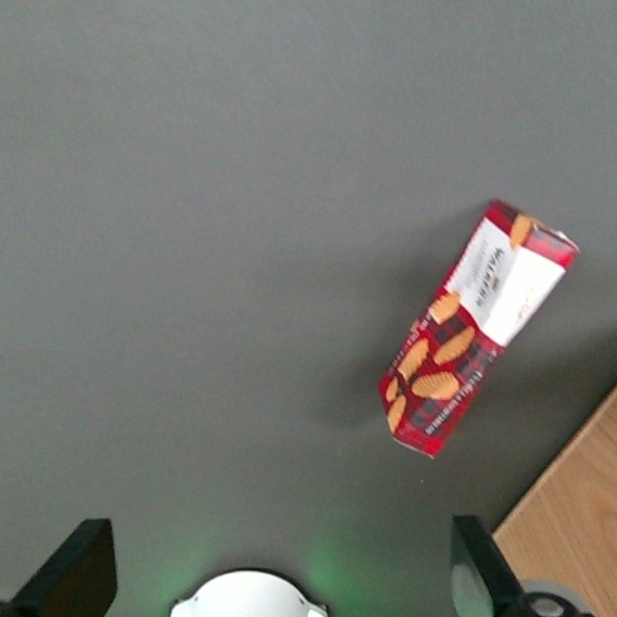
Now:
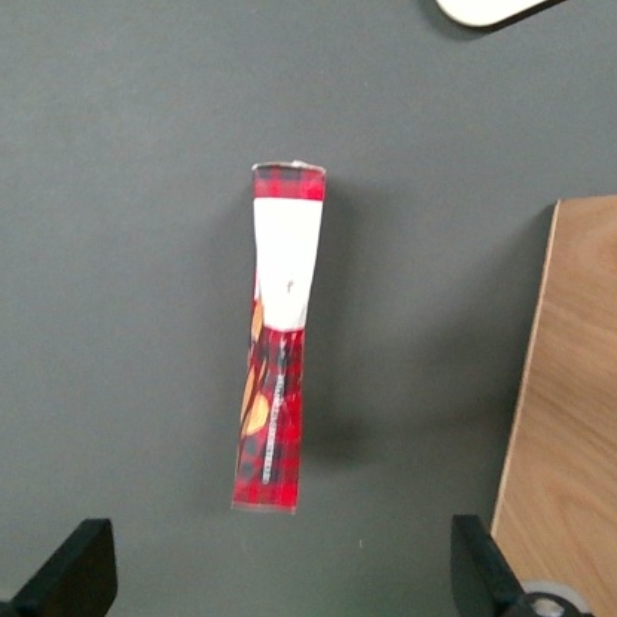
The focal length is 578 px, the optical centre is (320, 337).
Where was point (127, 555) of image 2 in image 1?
[253, 431]
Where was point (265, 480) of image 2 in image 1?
[426, 433]
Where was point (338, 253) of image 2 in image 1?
hidden
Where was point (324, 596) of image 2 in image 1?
[378, 508]
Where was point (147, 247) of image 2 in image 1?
[385, 219]
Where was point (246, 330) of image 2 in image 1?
[424, 307]
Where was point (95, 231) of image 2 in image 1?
[353, 190]
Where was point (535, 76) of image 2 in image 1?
out of view
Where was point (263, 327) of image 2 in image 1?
[481, 334]
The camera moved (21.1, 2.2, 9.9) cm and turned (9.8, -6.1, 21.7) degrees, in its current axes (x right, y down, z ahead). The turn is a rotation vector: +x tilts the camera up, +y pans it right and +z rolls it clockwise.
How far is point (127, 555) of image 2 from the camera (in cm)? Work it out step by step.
Match in image 1: (253, 431)
Lens distortion: small
With the camera's turn undone = (253, 431) rotated by (-9.8, 6.1, -21.7) degrees = (372, 541)
Parallax in x = 372 - 127 = 245 px
Pixels from centre = 372 - 320 = 52 px
Depth = (focal length × move right - pixels from centre × move ahead) / parallax = (578 × 21.1 - 52 × 9.9) / 245 = (12195.8 - 514.8) / 245 = 11681 / 245 = 47.7 cm
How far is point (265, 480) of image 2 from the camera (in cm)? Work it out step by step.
Match in image 1: (426, 433)
Lens distortion: small
With the camera's turn undone = (426, 433) rotated by (-9.8, 6.1, -21.7) degrees = (545, 478)
Parallax in x = 545 - 265 = 280 px
Pixels from centre = 545 - 320 = 225 px
Depth = (focal length × move right - pixels from centre × move ahead) / parallax = (578 × 21.1 - 225 × 9.9) / 280 = (12195.8 - 2227.5) / 280 = 9968.3 / 280 = 35.6 cm
